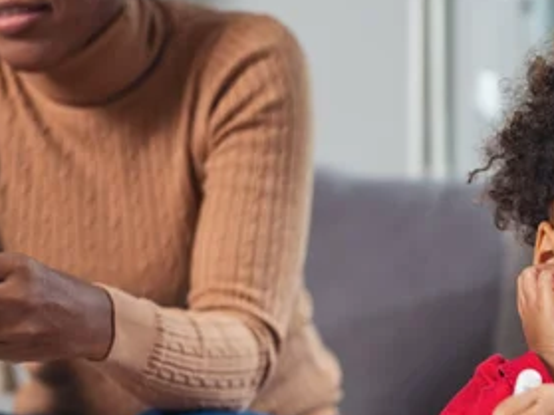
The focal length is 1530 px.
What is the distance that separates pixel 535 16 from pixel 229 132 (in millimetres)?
1195

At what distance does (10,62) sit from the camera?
1418mm

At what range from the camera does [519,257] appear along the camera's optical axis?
1660 mm

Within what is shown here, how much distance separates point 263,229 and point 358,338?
0.38 m

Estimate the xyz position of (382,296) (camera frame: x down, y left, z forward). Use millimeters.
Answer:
(104, -123, 1785)

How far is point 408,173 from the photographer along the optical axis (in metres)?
2.49

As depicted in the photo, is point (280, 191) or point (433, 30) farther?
point (433, 30)

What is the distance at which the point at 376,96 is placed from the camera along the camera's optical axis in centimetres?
253

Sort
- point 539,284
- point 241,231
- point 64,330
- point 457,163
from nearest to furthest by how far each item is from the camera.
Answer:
1. point 539,284
2. point 64,330
3. point 241,231
4. point 457,163

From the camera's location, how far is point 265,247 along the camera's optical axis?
142cm

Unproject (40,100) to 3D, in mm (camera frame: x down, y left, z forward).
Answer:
(-107, 236, 1537)

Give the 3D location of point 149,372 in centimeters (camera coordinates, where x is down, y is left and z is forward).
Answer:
(14, 11, 129)

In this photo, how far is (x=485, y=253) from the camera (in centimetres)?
178

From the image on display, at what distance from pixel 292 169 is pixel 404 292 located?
0.36 m

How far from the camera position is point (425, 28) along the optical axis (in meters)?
2.53

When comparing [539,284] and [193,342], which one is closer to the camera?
[539,284]

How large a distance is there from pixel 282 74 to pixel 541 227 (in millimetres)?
519

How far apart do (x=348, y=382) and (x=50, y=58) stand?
555 millimetres

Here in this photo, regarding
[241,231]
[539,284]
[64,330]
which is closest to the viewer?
[539,284]

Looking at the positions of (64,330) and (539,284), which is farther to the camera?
(64,330)

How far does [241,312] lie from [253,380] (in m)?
0.06

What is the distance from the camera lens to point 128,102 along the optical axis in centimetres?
153

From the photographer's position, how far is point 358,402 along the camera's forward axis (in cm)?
174
